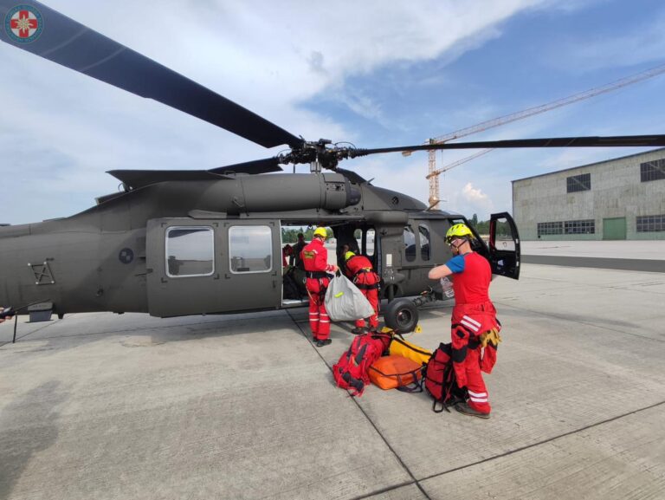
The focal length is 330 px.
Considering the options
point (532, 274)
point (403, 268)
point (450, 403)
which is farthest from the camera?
point (532, 274)

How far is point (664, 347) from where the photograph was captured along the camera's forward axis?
4863 mm

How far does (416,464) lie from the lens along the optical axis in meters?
2.49

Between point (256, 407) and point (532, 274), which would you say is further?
point (532, 274)

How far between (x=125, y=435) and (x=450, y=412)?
304 centimetres

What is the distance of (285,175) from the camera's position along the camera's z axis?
582cm

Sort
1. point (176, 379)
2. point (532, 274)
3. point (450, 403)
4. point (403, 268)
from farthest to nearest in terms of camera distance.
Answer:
point (532, 274) > point (403, 268) > point (176, 379) > point (450, 403)

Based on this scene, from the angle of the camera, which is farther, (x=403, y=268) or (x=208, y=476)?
(x=403, y=268)

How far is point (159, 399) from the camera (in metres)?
3.61

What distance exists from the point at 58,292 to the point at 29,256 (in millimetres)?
672

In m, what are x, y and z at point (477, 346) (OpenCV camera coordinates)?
(1.36, 0.90, 3.08)

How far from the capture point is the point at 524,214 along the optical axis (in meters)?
54.2

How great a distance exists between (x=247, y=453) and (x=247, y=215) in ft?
12.5

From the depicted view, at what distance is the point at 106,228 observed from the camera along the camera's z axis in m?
5.34

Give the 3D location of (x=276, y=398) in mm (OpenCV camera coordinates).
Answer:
(-606, 1605, 3553)

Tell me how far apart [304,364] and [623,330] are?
18.2ft

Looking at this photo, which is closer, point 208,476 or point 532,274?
point 208,476

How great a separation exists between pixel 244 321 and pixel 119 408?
352cm

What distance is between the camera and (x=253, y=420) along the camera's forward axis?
10.3ft

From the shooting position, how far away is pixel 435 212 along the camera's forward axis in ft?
23.8

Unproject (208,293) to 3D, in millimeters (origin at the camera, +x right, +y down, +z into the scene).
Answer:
(-1985, 692, 5234)

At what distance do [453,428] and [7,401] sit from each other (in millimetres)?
4771

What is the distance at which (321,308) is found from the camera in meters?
5.25
